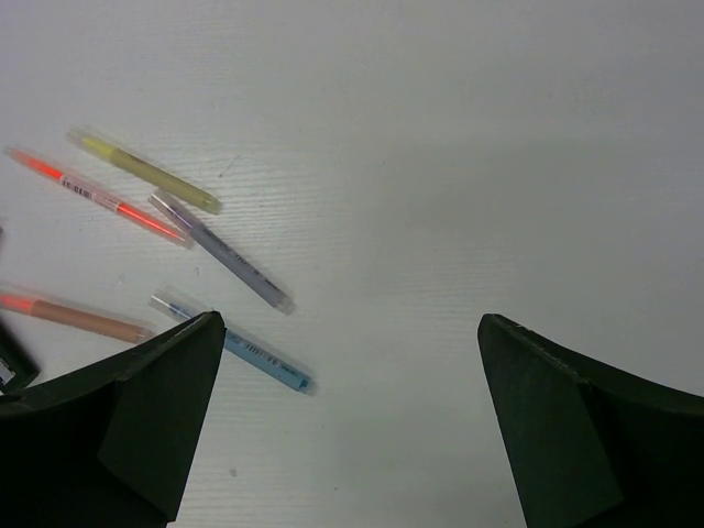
1. Compare the depth of pixel column 210, row 89 and pixel column 669, row 354; which is closer to the camera? Tell me briefly.
Pixel column 669, row 354 is closer to the camera.
2. Compare the depth of pixel column 117, row 369 and pixel column 120, row 25; which is closer to the camera? Tell me briefly.
Pixel column 117, row 369 is closer to the camera.
3. What distance separates pixel column 550, row 187 from the camera? Tell me briefly.
28.6 cm or so.
4. Given 16 cm, is pixel column 108, row 224 nearer the camera than that?
No.
5. Length of the straight line joining pixel column 117, row 369 and pixel column 91, row 200? Tell me briefly.
Roughly 25.2 cm.
6. How much distance separates the camera from pixel column 91, row 200? Tell me briefly.
Close to 30.0 cm.
